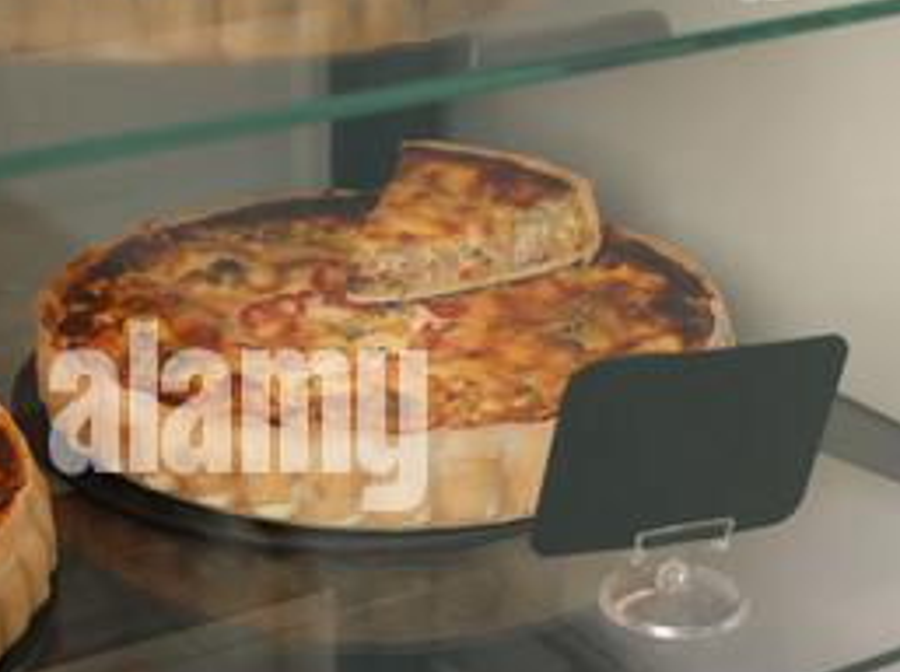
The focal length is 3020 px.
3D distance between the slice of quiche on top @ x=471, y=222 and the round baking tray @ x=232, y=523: 16.9 cm.
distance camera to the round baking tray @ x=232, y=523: 107.6 cm.
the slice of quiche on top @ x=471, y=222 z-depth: 116.1 cm.
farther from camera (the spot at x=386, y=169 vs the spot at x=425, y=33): The spot at x=386, y=169.
